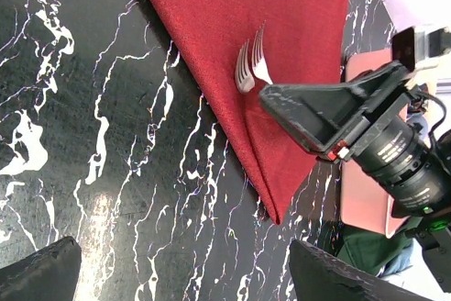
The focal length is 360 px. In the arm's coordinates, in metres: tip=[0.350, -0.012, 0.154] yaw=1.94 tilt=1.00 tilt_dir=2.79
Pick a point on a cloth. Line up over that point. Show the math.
Cloth: at (209, 14)
Where the gripper would land: (39, 199)
Error right in the picture ≈ 0.162 m
Error up in the picture ≈ 0.155 m
Picture right, in the arm's axes = (cos(yaw), sin(yaw)) = (cos(1.94), sin(1.94)) = (-0.361, 0.933)
Picture up, in the arm's axes = (-sin(yaw), cos(yaw)) = (-0.933, -0.361)
Move = error right × picture right + error up × picture up = 0.162 × (-0.361, 0.933) + 0.155 × (-0.933, -0.361) = (-0.203, 0.095) m
Goal = tip + move = (0.350, -0.012) + (-0.203, 0.095) = (0.147, 0.083) m
Length of the move = √((-0.203)² + 0.095²) = 0.224 m
Lined up to begin with (within 0.02 m)? 0.224 ≥ 0.02, so no
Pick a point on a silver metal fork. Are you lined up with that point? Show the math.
Silver metal fork: at (243, 78)
Where the gripper would land: (39, 199)
Error right in the picture ≈ 0.221 m
Error up in the picture ≈ 0.105 m
Picture right, in the arm's axes = (cos(yaw), sin(yaw)) = (cos(1.94), sin(1.94)) = (-0.361, 0.933)
Picture up, in the arm's axes = (-sin(yaw), cos(yaw)) = (-0.933, -0.361)
Move = error right × picture right + error up × picture up = 0.221 × (-0.361, 0.933) + 0.105 × (-0.933, -0.361) = (-0.178, 0.168) m
Goal = tip + move = (0.350, -0.012) + (-0.178, 0.168) = (0.172, 0.156) m
Length of the move = √((-0.178)² + 0.168²) = 0.245 m
Lined up (within 0.02 m)? 0.245 ≥ 0.02, so no
